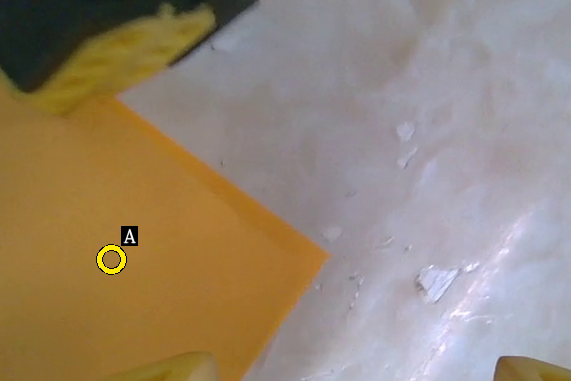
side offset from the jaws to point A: left 8.1 centimeters
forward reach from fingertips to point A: 6.7 centimeters
